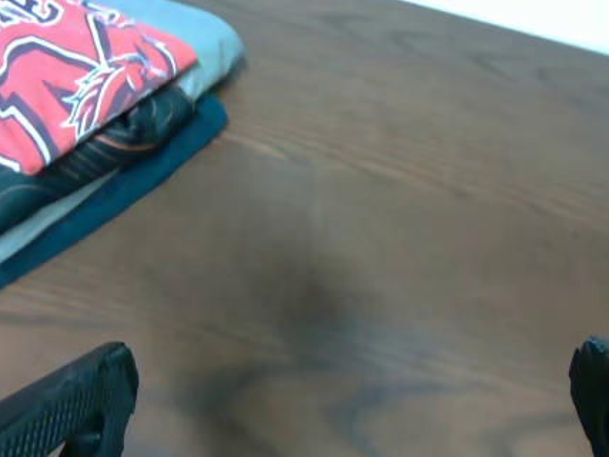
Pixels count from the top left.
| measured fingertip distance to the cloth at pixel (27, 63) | 301 mm |
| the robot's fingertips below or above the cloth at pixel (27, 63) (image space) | below |
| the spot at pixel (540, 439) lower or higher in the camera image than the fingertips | lower |
